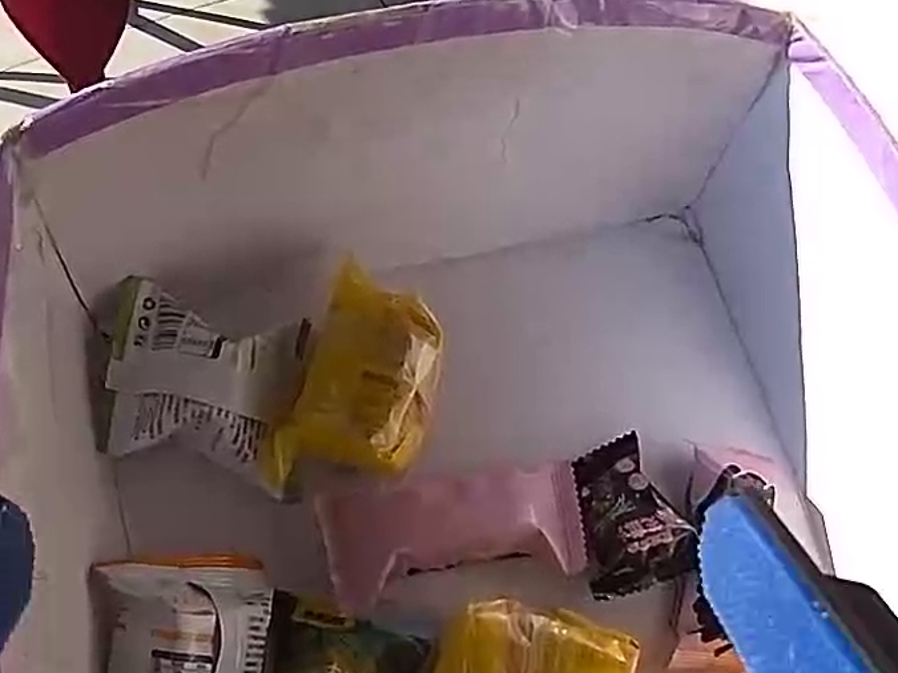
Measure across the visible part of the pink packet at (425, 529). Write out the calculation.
Real size ≈ 8.2 cm
Edges: (323, 549), (577, 501)
Apparent size = sqrt((577 - 323)^2 + (549 - 501)^2) = 258 px
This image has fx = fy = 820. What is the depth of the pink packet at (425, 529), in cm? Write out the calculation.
Distance from the camera = focal length * real size / apparent size = 820 * 8.2 / 258 = 26.1 cm
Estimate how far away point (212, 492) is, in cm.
25.5
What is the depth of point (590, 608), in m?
0.240
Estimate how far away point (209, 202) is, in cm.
24.7
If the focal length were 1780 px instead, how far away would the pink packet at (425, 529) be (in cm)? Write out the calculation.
Distance from the camera = focal length * real size / apparent size = 1780 * 8.2 / 258 = 56.6 cm
